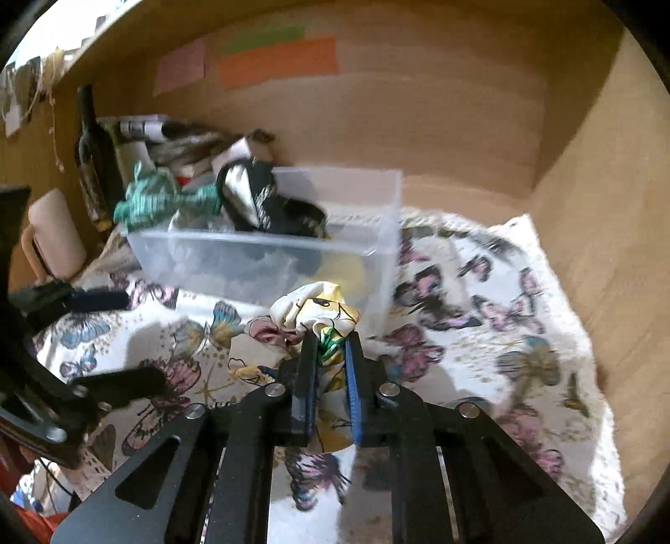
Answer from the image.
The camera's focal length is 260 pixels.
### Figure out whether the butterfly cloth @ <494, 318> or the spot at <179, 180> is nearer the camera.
The butterfly cloth @ <494, 318> is closer to the camera.

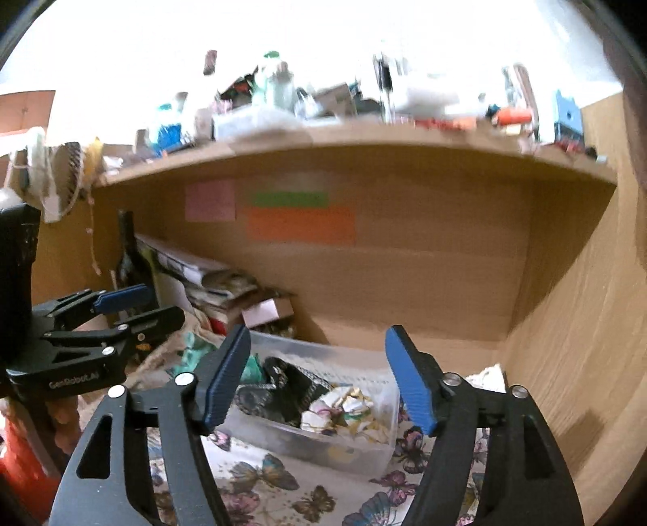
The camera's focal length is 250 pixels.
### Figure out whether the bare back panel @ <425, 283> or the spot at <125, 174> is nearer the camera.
The spot at <125, 174> is closer to the camera.

